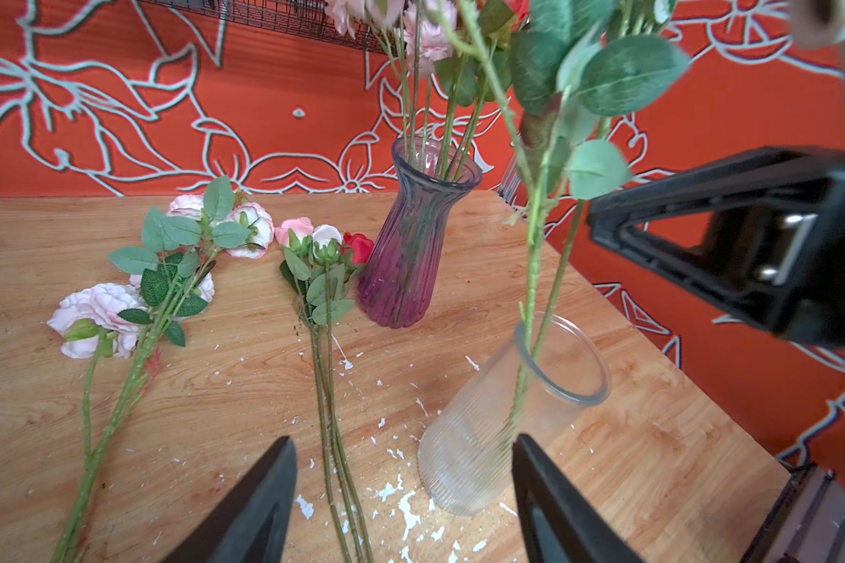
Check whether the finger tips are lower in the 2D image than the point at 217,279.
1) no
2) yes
2) yes
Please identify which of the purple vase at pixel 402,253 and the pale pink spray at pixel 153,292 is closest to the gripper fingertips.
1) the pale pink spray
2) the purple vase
2) the purple vase
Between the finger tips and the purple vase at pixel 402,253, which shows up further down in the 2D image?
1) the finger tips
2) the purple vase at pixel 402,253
1) the finger tips
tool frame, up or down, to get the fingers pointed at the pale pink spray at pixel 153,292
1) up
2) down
2) down
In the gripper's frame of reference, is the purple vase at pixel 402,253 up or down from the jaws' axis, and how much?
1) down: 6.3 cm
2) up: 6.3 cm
1) down: 6.3 cm
